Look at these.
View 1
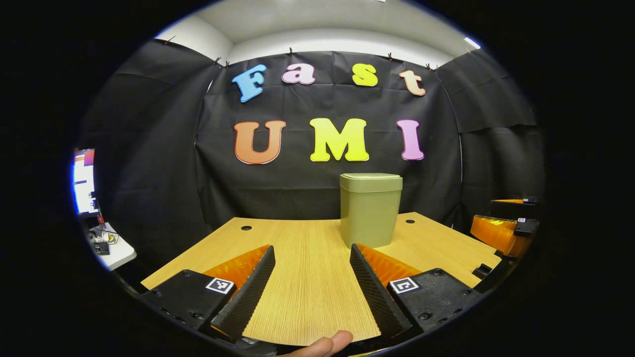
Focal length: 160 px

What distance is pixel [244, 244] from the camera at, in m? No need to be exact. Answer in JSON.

{"value_m": 0.50}

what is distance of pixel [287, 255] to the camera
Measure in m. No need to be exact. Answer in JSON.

{"value_m": 0.45}

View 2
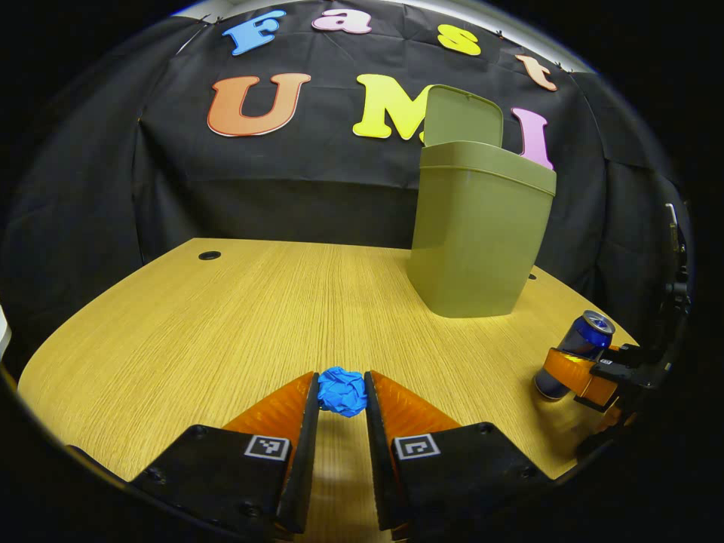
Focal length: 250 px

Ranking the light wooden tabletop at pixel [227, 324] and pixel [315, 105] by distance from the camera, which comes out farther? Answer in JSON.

{"value": "pixel [315, 105]"}

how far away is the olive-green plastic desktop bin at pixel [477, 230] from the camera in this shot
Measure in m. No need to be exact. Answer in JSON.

{"value_m": 0.28}

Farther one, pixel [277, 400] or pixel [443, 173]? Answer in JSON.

{"value": "pixel [443, 173]"}

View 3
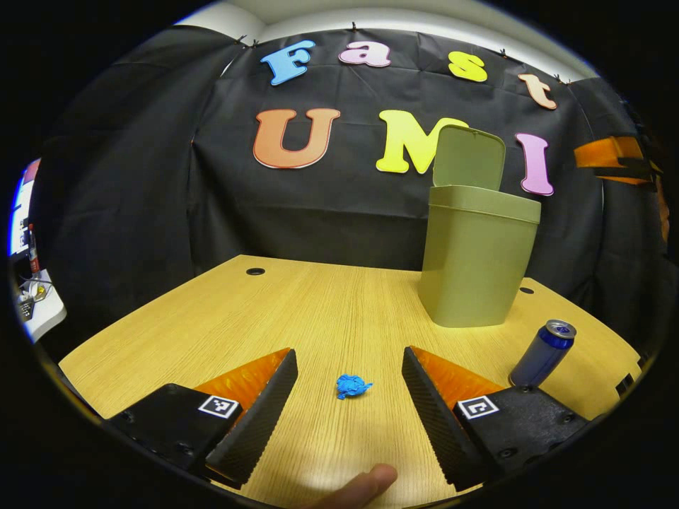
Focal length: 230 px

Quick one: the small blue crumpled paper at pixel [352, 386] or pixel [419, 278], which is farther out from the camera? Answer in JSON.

{"value": "pixel [419, 278]"}

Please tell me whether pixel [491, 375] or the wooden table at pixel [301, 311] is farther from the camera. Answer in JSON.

{"value": "wooden table at pixel [301, 311]"}

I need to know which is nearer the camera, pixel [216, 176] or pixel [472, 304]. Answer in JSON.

{"value": "pixel [472, 304]"}

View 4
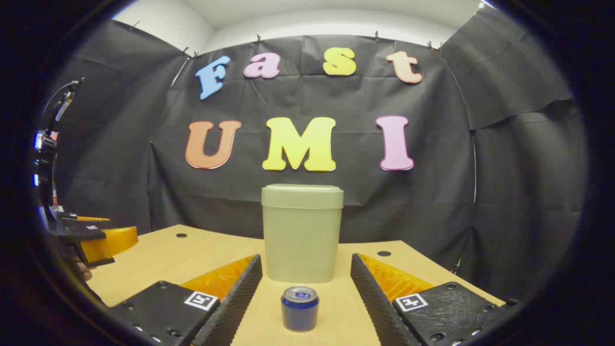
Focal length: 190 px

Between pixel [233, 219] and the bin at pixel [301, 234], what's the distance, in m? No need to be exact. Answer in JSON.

{"value_m": 0.55}

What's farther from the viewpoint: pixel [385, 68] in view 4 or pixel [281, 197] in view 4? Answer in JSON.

{"value": "pixel [385, 68] in view 4"}

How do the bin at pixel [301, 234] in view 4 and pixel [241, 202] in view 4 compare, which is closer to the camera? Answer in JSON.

{"value": "bin at pixel [301, 234] in view 4"}

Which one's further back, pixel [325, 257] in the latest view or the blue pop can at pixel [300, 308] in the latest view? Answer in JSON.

{"value": "pixel [325, 257] in the latest view"}

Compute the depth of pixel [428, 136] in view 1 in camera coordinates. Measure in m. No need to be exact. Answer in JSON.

{"value_m": 0.81}

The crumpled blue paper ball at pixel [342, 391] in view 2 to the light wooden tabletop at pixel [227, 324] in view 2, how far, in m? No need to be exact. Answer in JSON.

{"value_m": 0.21}

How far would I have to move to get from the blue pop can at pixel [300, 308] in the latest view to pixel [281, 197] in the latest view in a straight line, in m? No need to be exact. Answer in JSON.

{"value_m": 0.28}

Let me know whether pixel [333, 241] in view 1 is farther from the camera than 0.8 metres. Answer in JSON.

{"value": false}

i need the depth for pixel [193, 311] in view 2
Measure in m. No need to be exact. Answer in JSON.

{"value_m": 0.26}

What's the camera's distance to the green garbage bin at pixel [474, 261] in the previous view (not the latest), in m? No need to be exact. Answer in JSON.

{"value_m": 0.31}

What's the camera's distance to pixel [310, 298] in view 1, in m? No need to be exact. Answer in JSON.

{"value_m": 0.26}

